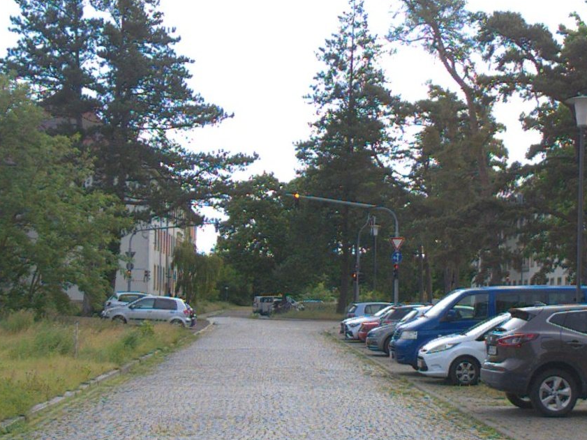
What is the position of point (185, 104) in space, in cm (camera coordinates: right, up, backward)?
(-675, 688, -7087)

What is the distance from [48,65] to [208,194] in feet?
37.9

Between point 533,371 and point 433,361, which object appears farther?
point 433,361

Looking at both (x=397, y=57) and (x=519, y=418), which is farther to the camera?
(x=397, y=57)

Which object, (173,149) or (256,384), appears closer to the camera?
(256,384)

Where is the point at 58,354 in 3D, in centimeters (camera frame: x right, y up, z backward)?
(-501, -274, -2394)

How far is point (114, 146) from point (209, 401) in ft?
170

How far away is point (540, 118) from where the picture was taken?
1881 inches

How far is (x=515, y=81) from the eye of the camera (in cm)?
4922

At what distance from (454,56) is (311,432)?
56.9 meters

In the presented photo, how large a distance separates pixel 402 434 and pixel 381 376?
38.3 ft

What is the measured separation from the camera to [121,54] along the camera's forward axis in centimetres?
6668

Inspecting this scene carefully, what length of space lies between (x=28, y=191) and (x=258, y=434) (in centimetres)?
3449

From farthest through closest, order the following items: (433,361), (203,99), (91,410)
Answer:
1. (203,99)
2. (433,361)
3. (91,410)

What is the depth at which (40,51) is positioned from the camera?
219ft

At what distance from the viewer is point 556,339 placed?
53.4 ft

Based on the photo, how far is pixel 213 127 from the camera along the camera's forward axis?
70848mm

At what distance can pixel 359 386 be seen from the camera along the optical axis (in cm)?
2128

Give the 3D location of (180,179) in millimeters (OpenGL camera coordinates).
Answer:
(-7011, 2386, -70228)

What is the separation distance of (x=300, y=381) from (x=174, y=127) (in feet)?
162

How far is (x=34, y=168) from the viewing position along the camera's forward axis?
45437 millimetres

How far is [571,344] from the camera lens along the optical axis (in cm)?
1629

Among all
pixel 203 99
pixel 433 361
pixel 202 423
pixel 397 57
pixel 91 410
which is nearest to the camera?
pixel 202 423
